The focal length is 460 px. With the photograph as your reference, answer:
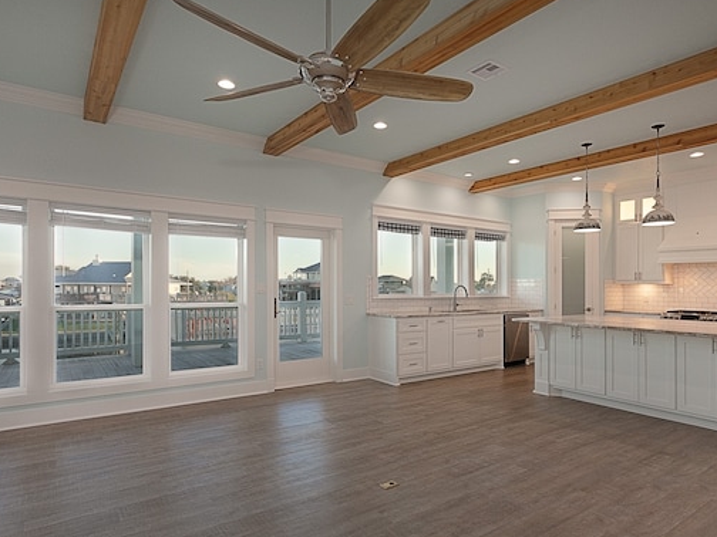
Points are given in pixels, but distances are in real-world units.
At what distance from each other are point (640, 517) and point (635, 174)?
5853 mm

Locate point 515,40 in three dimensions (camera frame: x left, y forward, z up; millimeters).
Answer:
(-1103, 3239, 1597)

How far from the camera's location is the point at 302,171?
19.3ft

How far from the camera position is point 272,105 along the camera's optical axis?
448cm

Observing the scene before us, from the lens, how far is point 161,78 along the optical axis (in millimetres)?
3929

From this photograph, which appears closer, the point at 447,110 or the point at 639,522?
the point at 639,522

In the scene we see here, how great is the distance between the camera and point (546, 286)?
300 inches

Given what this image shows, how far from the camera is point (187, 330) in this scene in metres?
5.21

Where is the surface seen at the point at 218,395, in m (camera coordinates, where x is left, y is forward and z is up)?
(1.58, 5.16, -1.44)

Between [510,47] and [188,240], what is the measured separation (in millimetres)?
3760

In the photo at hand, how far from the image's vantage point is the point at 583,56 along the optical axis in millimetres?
3454

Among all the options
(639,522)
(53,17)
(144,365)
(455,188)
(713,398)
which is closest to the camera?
(639,522)

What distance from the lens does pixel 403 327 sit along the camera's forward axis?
5994mm

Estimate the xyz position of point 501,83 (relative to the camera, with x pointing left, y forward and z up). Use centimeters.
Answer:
(-121, 391, 157)

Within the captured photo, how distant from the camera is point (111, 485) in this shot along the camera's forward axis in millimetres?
2969

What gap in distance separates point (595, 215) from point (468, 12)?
18.6 ft

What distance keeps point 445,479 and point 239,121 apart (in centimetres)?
399

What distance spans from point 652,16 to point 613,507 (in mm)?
3051

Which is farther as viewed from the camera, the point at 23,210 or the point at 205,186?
the point at 205,186

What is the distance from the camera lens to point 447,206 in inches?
288

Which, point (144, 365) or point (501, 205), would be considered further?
point (501, 205)

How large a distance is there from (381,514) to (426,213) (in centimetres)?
509

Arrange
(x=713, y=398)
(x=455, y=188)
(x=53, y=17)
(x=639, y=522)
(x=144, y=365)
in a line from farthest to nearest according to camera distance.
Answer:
1. (x=455, y=188)
2. (x=144, y=365)
3. (x=713, y=398)
4. (x=53, y=17)
5. (x=639, y=522)
